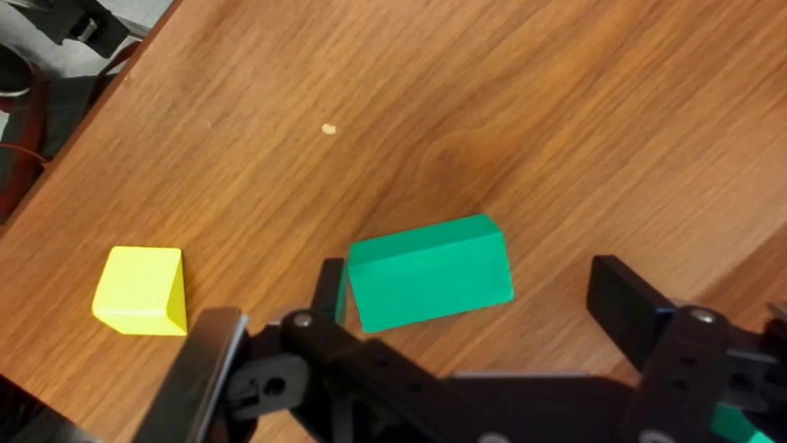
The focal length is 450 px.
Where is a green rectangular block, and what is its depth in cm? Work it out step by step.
Location: (430, 272)
Endpoints: (419, 228), (439, 316)
Size in pixels = sqrt((439 - 419)^2 + (316 - 228)^2) = 90 px
Actual size ≈ 3.7 cm
Depth = focal length * actual size / size in pixels = 450 * 3.7 / 90 = 18.5 cm
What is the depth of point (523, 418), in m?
0.083
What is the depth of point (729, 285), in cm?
21.3
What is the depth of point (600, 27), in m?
0.181
